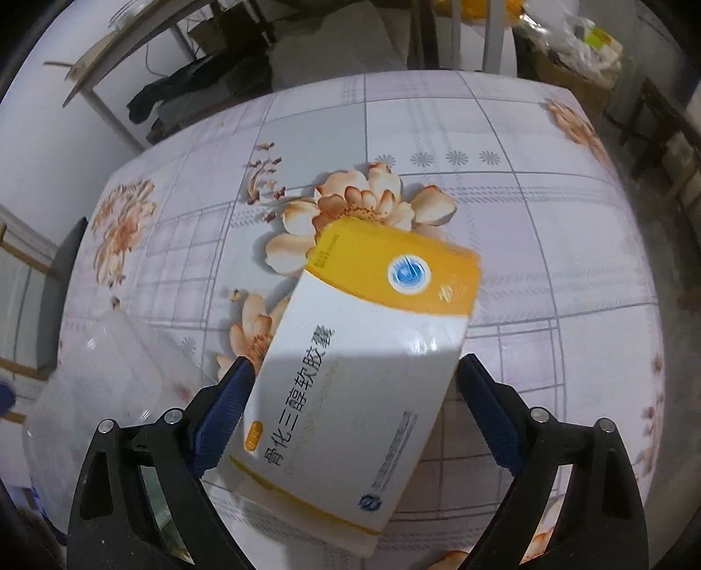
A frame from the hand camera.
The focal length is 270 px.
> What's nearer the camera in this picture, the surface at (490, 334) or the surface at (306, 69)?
The surface at (490, 334)
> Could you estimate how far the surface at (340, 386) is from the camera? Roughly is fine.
8 centimetres
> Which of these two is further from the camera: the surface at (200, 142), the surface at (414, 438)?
The surface at (200, 142)
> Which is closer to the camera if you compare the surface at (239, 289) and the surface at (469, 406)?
The surface at (469, 406)
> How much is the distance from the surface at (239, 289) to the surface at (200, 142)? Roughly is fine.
20 centimetres
